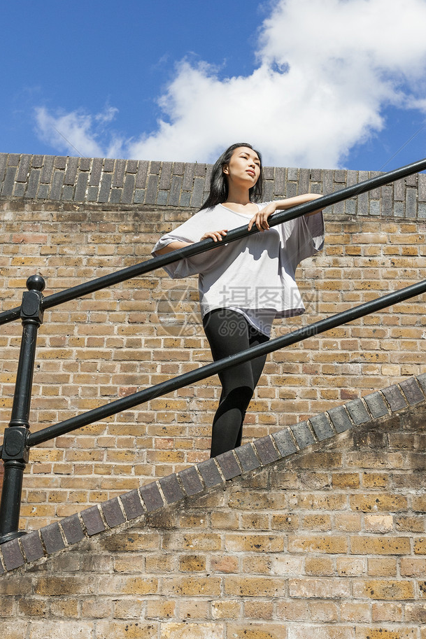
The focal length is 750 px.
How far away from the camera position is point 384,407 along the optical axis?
8.30 ft

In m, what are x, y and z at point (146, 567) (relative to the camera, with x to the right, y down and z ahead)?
(-0.21, 0.79, 2.42)

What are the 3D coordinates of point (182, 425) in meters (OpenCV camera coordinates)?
(-0.19, 0.67, 4.75)

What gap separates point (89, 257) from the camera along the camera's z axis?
5.25m

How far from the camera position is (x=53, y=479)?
4640 mm

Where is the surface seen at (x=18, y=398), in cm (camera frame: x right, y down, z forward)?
(-68, 28, 267)

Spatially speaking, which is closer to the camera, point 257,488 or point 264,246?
point 257,488

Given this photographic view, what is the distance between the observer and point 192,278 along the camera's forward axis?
17.0 ft

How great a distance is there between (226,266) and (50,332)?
2.33m

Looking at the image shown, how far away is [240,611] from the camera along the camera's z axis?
237 centimetres

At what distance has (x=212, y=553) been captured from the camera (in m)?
2.43

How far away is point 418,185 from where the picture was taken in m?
5.39

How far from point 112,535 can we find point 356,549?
79cm

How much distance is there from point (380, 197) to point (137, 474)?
258cm

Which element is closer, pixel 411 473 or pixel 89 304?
pixel 411 473

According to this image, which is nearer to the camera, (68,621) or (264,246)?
(68,621)

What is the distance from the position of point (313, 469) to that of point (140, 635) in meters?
0.75

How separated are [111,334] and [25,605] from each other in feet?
8.99

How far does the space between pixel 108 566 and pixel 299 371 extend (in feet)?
8.63

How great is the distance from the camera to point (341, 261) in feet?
17.1

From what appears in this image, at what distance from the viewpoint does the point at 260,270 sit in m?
3.01

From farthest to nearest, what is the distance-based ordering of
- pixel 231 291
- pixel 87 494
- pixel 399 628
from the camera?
pixel 87 494, pixel 231 291, pixel 399 628

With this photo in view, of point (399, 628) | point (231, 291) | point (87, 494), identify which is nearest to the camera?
point (399, 628)
